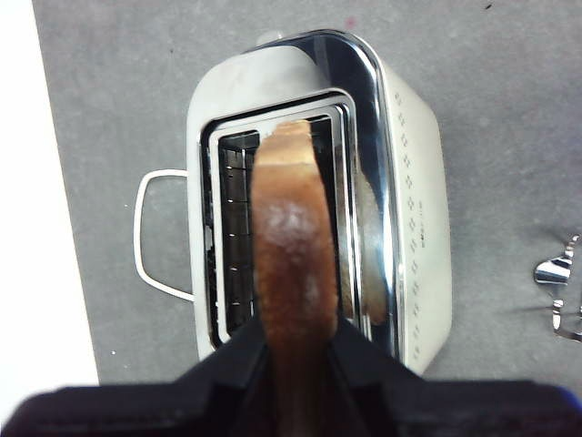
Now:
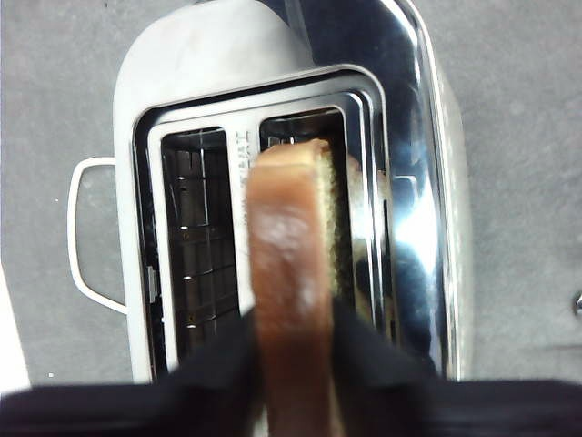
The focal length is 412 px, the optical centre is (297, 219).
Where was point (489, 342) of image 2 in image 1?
[469, 309]
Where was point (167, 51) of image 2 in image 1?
[224, 83]
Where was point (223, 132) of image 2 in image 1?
[257, 134]
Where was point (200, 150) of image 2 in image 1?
[242, 150]
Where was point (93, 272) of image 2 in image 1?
[153, 263]
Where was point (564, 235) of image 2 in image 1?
[524, 219]
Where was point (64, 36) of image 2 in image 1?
[137, 76]
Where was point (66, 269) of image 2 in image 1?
[131, 262]
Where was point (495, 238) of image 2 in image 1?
[470, 224]
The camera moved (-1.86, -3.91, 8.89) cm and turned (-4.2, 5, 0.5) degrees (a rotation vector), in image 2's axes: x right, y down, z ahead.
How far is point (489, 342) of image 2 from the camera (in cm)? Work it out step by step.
Match in image 1: (469, 309)
Lens distortion: small
Without the rotation = (469, 309) rotated by (4.2, -5, -0.5) degrees = (427, 274)
Shift in y = 274 - 342 = -68 px
Pixels from centre = 274 - 219 = 55 px
Depth = (focal length * move down - pixels from centre * move ahead) / shift = (412 * (-3.91) - 55 * 8.89) / (-68) = (-1610.92 - 488.95) / (-68) = -2099.87 / (-68) = 30.9 cm
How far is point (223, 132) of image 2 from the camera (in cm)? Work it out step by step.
Match in image 1: (257, 134)
Lens distortion: small
Without the rotation = (257, 134) rotated by (4.2, -5, -0.5) degrees = (218, 101)
Shift in y = 101 - 132 = -31 px
Pixels from centre = 101 - 219 = -118 px
Depth = (focal length * move down - pixels from centre * move ahead) / shift = (412 * (-3.91) - (-118) * 8.89) / (-31) = (-1610.92 - (-1049.02)) / (-31) = -561.9 / (-31) = 18.1 cm
